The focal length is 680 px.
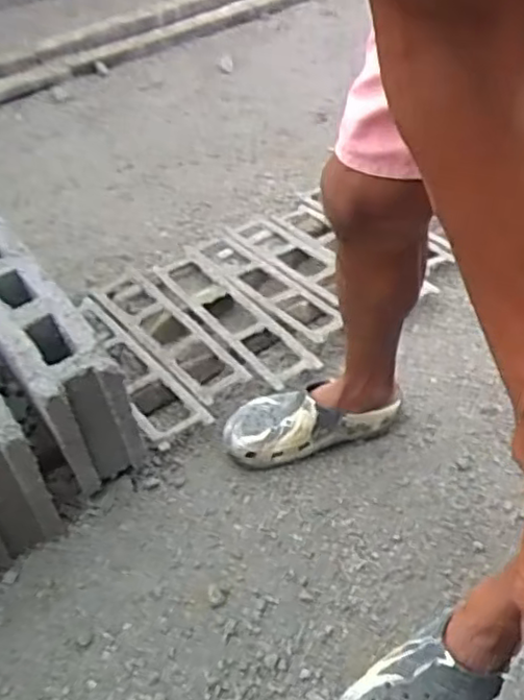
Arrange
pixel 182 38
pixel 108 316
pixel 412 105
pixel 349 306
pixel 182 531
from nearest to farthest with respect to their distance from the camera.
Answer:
pixel 412 105, pixel 349 306, pixel 182 531, pixel 108 316, pixel 182 38

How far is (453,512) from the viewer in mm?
892

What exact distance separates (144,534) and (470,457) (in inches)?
18.41

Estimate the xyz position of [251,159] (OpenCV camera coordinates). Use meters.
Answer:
(-0.027, -0.484, 1.736)

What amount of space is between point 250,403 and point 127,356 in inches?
8.90

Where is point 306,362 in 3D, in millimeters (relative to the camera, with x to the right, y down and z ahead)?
(70, 20, 1060)

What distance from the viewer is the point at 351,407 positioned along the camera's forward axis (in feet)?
2.981

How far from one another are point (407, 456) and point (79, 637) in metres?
0.497

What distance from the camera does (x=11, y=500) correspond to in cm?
80.8

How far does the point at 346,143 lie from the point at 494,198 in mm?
270

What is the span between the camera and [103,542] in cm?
87.3

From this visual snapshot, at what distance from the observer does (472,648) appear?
673 millimetres

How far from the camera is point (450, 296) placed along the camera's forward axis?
1.237 meters

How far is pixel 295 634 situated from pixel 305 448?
260mm

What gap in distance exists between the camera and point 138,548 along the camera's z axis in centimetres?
86.6

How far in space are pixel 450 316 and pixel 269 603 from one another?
2.083 feet

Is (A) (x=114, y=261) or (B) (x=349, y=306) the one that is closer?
(B) (x=349, y=306)

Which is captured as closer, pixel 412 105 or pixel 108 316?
pixel 412 105

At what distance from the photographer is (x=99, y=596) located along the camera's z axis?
32.10 inches

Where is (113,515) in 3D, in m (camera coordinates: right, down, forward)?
(-0.200, 0.222, 0.897)

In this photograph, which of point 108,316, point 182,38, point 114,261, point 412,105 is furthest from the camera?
point 182,38

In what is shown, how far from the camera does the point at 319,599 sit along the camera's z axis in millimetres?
804
